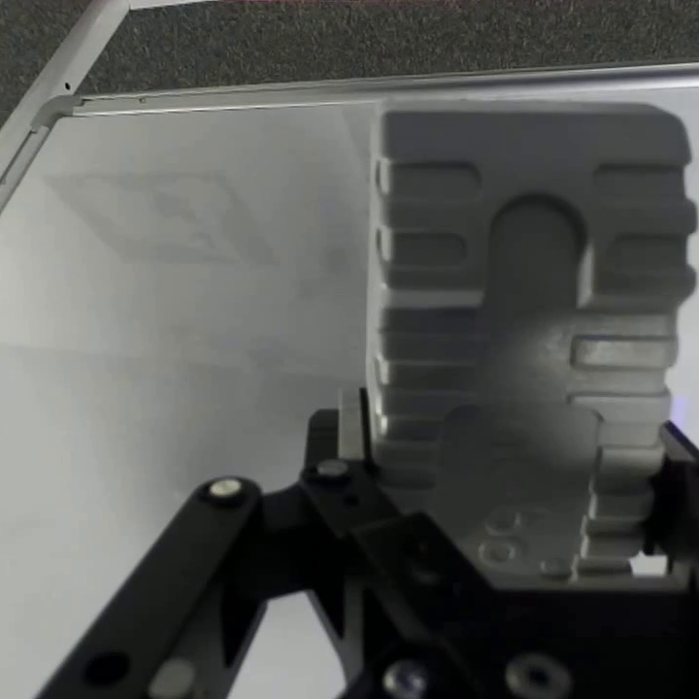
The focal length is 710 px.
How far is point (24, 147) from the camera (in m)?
0.689
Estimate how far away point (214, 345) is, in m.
0.474
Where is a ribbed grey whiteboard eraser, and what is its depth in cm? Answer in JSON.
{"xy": [532, 210], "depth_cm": 11.9}
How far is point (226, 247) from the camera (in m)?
0.527
